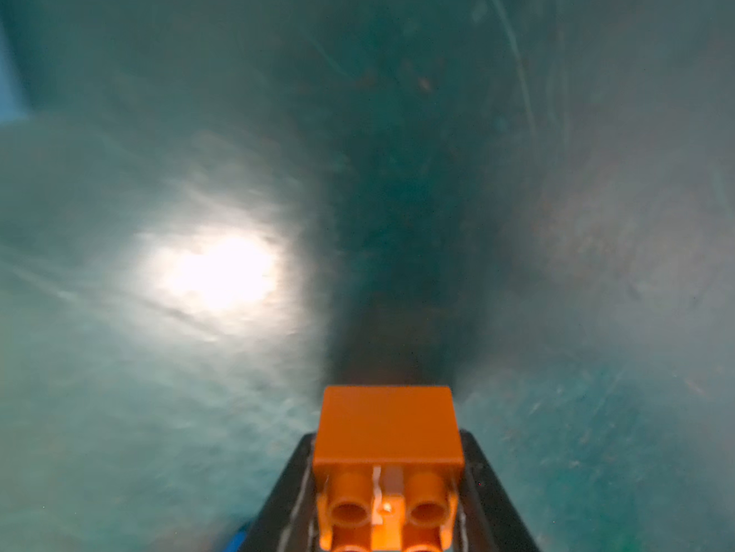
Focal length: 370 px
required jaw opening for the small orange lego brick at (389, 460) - 1.2 inches
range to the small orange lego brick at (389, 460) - 3.1 inches
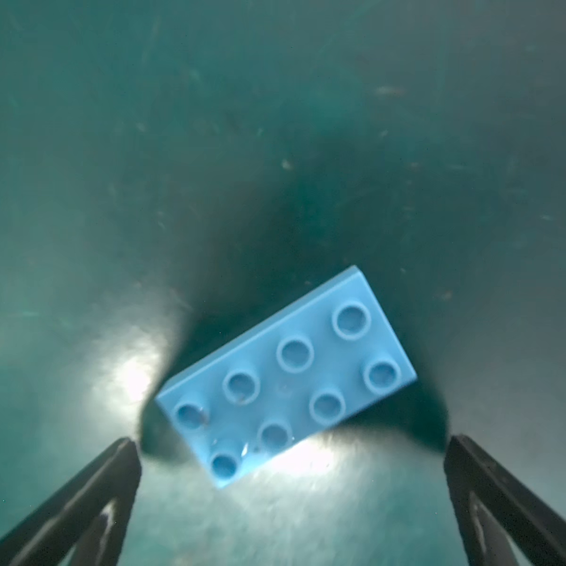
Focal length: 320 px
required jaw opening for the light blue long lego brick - 1.2 inches
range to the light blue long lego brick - 3.3 inches
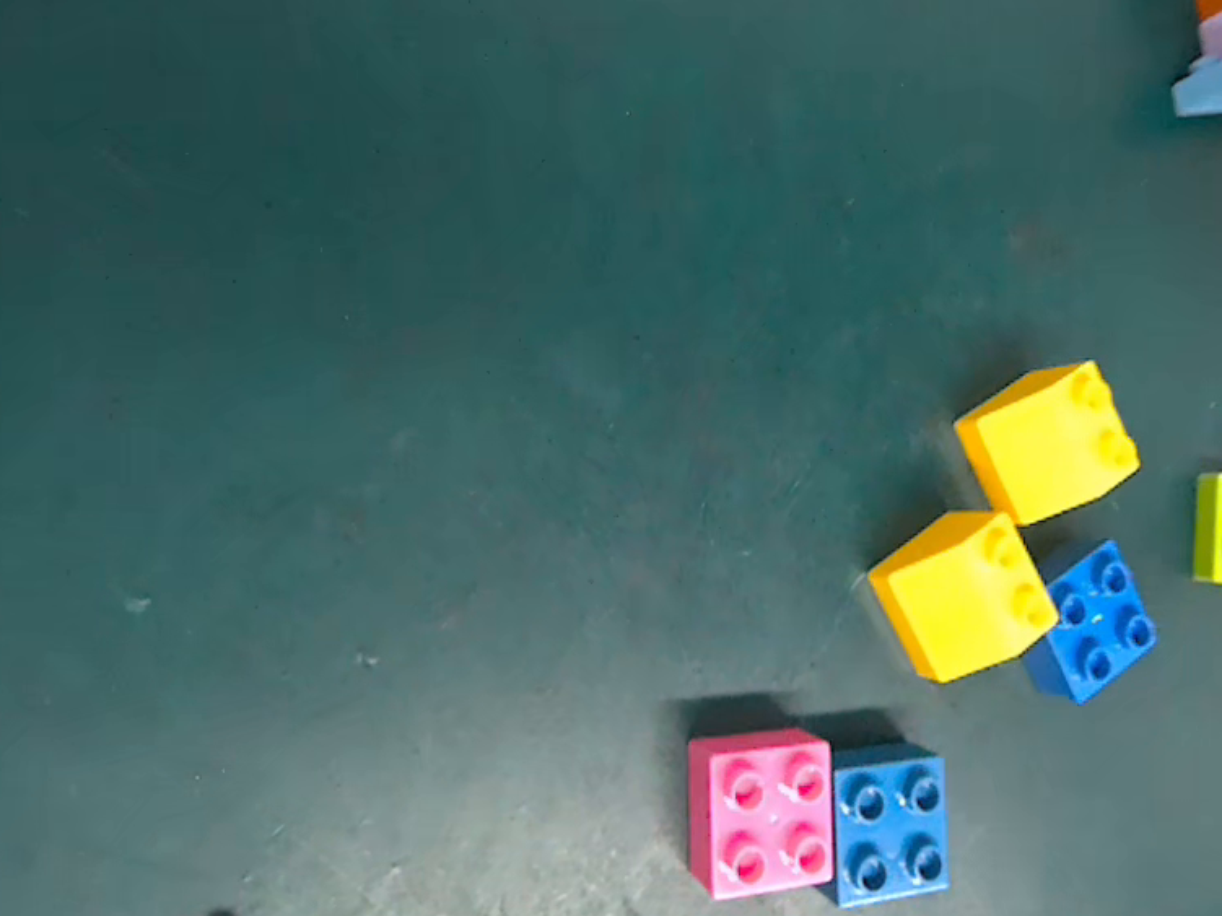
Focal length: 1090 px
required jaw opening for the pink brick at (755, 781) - 1.4 inches
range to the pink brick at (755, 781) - 10.1 inches
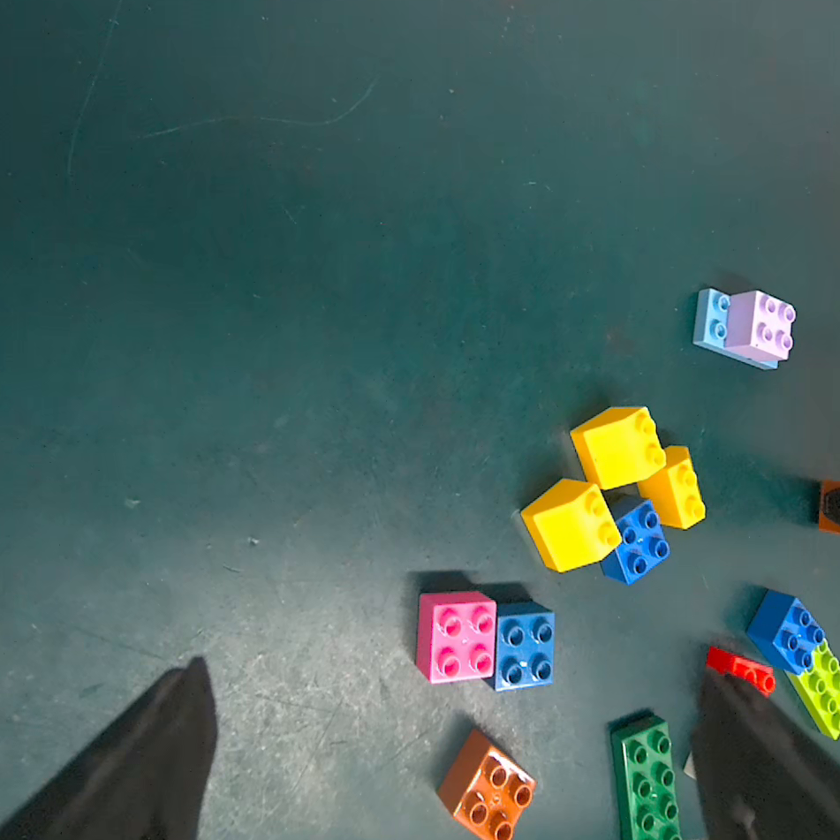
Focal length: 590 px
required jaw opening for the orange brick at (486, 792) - 1.5 inches
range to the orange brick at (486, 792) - 10.5 inches
